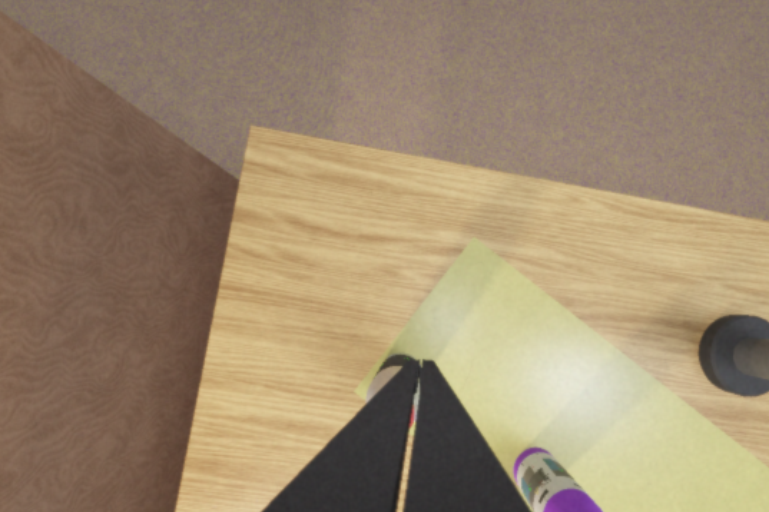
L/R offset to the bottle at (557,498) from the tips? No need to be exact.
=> Right by 10 centimeters.
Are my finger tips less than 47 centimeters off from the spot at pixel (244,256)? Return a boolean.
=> True
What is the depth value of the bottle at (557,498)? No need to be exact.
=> 30 centimeters.
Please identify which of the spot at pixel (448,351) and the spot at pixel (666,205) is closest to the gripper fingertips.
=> The spot at pixel (448,351).
